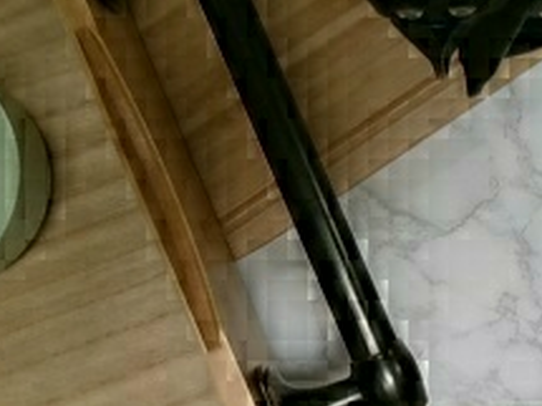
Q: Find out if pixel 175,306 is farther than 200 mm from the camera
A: Yes
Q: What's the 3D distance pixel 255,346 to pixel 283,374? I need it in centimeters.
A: 5.7 cm
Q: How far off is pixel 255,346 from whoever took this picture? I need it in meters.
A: 0.364 m
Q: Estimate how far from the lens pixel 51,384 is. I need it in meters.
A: 0.401 m
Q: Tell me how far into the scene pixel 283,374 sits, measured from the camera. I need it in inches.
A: 16.3 in
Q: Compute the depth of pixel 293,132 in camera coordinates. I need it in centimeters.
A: 33.3 cm
